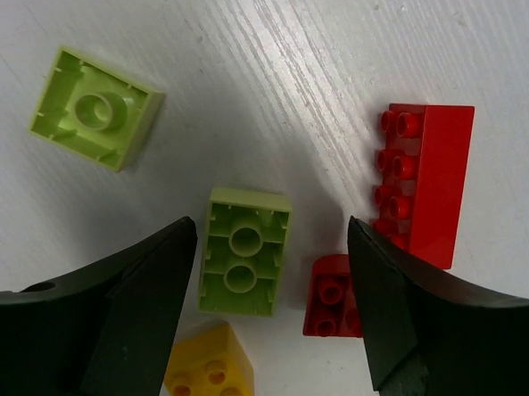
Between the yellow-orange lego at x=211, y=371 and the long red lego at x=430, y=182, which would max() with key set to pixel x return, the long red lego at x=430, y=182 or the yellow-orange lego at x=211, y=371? the long red lego
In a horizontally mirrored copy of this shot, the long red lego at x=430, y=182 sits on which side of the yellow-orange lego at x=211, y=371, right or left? left
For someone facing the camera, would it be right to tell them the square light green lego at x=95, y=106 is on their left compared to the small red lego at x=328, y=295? no
